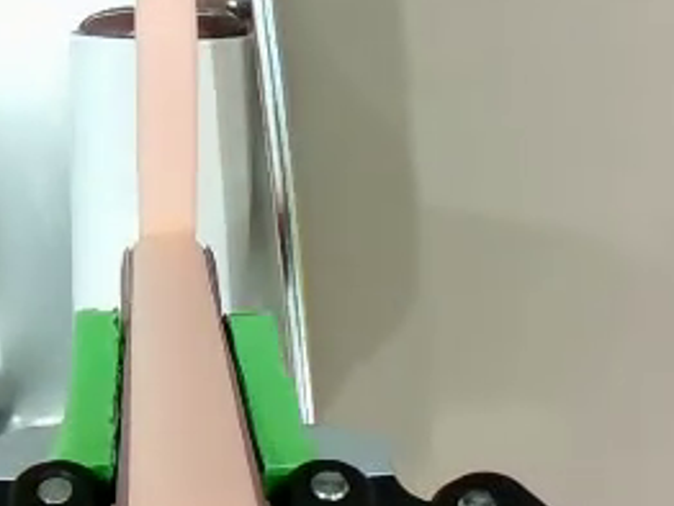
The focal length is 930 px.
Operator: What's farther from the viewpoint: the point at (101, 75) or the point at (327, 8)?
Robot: I think the point at (327, 8).
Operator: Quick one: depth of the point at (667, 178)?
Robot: It's about 0.241 meters away.
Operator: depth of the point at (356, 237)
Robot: Looks like 0.250 meters.
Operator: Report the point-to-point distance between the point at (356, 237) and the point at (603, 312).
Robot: It comes to 0.072 meters.
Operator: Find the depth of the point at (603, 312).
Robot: The camera is 0.253 meters from the point at (603, 312).
